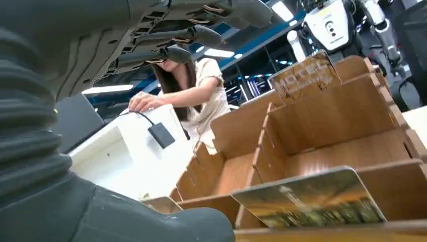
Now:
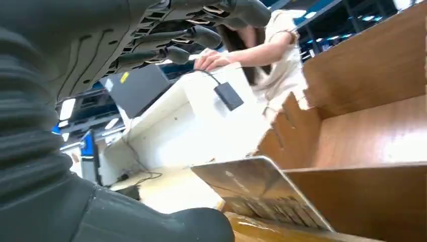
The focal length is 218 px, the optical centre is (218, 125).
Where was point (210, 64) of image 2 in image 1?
[144, 106]
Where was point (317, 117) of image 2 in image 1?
[222, 159]
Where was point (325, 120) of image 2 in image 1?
[227, 161]
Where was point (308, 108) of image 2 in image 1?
[215, 153]
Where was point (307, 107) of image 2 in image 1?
[214, 152]
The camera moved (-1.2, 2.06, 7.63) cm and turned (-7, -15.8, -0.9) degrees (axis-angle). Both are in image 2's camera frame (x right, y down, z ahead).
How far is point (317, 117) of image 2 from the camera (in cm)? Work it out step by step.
Same point in image 1: (222, 159)
Lens distortion: small
Without the rotation = (222, 159) rotated by (7, 15.8, 0.9) degrees = (283, 133)
Shift in x = 283 - 317 = -34 px
Pixels from centre = 283 - 218 = 65 px
Depth = (focal length * move right - pixels from centre * move ahead) / shift = (218 * (-1.2) - 65 * 7.63) / (-34) = (-261.6 - 495.95) / (-34) = -757.55 / (-34) = 22.3 cm
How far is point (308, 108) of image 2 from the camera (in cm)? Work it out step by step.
Same point in image 1: (215, 153)
Lens distortion: small
Without the rotation = (215, 153) rotated by (7, 15.8, 0.9) degrees = (276, 127)
Shift in x = 276 - 308 = -32 px
Pixels from centre = 276 - 218 = 58 px
Depth = (focal length * move right - pixels from centre * move ahead) / shift = (218 * (-1.2) - 58 * 7.63) / (-32) = (-261.6 - 442.54) / (-32) = -704.14 / (-32) = 22.0 cm
